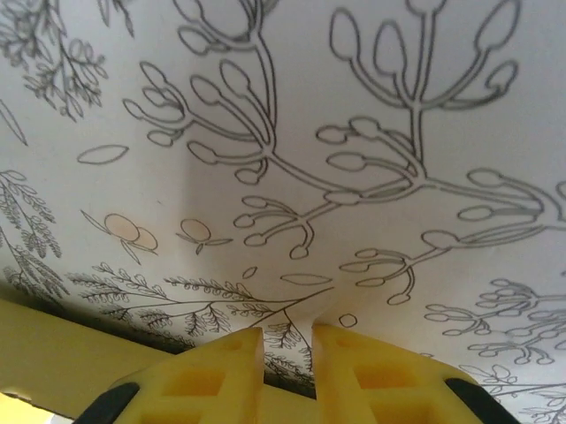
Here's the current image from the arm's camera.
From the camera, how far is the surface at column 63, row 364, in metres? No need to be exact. approx. 0.11 metres
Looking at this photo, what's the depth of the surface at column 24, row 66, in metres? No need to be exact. approx. 0.05 metres
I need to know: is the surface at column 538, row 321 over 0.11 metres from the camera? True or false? false
